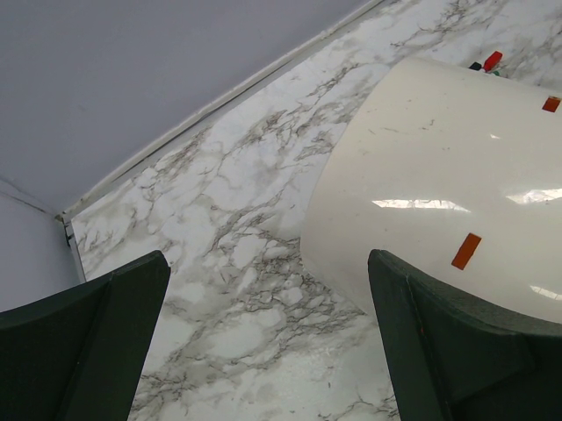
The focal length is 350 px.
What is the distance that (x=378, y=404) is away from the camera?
15.38 inches

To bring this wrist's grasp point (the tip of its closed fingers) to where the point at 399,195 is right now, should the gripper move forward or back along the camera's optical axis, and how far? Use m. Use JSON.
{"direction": "forward", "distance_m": 0.073}

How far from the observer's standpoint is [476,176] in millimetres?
205

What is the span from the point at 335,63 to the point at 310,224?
0.425 meters

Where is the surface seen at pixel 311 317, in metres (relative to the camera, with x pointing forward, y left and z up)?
(0.446, -0.035, -0.132)

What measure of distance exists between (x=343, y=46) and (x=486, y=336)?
62.0cm

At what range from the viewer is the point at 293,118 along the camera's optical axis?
0.567 metres

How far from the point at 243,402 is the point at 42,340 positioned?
0.415 m

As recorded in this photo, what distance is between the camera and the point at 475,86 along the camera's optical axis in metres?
0.236

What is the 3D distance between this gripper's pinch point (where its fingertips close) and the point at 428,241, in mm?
115

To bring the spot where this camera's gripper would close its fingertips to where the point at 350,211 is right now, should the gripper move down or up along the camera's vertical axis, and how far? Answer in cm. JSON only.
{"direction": "up", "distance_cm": 2.1}

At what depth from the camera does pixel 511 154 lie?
7.97 inches

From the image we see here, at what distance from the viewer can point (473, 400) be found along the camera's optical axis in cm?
6.9

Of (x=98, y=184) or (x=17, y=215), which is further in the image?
(x=98, y=184)

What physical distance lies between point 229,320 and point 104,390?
1.279 ft

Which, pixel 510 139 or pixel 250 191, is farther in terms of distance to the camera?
pixel 250 191

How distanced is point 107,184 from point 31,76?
22.0cm

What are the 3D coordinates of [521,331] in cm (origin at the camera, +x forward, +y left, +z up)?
(6.1, -4.3, -2.1)

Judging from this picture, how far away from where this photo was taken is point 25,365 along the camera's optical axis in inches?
2.71

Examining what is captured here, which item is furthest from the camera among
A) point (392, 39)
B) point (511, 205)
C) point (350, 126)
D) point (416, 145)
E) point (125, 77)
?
point (392, 39)

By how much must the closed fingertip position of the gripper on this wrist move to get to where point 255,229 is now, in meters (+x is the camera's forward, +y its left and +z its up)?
(0.365, 0.036, -0.003)

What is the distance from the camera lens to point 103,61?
1.627 feet

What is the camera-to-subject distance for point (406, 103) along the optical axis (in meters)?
0.238

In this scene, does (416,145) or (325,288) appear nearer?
(416,145)

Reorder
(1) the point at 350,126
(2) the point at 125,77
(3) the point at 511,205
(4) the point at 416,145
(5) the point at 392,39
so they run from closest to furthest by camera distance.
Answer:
(3) the point at 511,205
(4) the point at 416,145
(1) the point at 350,126
(2) the point at 125,77
(5) the point at 392,39

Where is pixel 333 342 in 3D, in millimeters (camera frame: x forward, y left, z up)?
(428, -61, -159)
